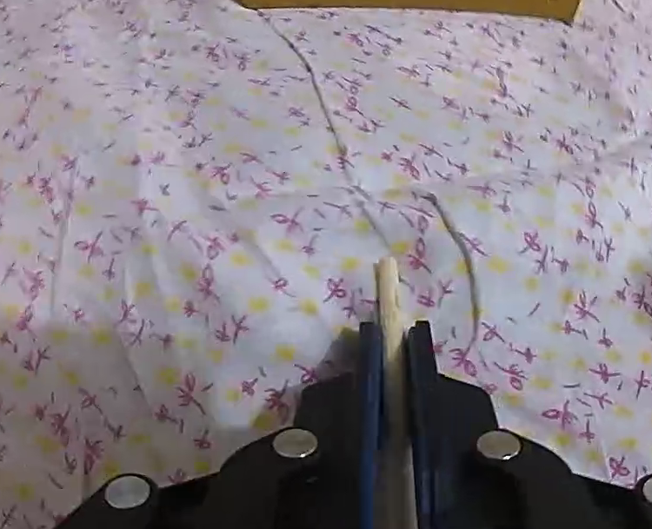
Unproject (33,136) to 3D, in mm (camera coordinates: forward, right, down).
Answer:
(153, -97, -39)

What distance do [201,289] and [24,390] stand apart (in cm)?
5.3

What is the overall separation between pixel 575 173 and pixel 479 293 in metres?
0.059

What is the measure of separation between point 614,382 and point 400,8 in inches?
6.62

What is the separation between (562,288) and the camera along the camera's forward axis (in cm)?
13.5

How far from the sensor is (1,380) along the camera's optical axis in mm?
115

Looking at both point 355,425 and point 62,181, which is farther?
point 62,181

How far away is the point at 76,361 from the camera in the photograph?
0.119m

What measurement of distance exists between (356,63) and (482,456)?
0.476 feet

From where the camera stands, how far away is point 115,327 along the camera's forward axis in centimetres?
12.4

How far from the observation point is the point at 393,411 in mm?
114

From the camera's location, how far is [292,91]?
0.561ft

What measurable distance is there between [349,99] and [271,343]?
3.48 inches

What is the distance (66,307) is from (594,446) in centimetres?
13.4

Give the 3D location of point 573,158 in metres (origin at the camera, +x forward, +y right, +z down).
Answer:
(0.162, 0.082, -0.035)

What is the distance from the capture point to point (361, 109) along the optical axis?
0.168m

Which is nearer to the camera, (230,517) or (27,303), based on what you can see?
(230,517)

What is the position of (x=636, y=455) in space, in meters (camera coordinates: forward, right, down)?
(0.111, 0.075, 0.050)

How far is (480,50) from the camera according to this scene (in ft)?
0.622

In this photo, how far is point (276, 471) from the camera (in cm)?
7.7

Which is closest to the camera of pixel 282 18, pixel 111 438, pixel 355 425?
pixel 355 425

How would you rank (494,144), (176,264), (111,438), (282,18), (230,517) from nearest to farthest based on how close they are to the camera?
1. (230,517)
2. (111,438)
3. (176,264)
4. (494,144)
5. (282,18)

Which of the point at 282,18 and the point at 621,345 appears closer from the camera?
the point at 621,345
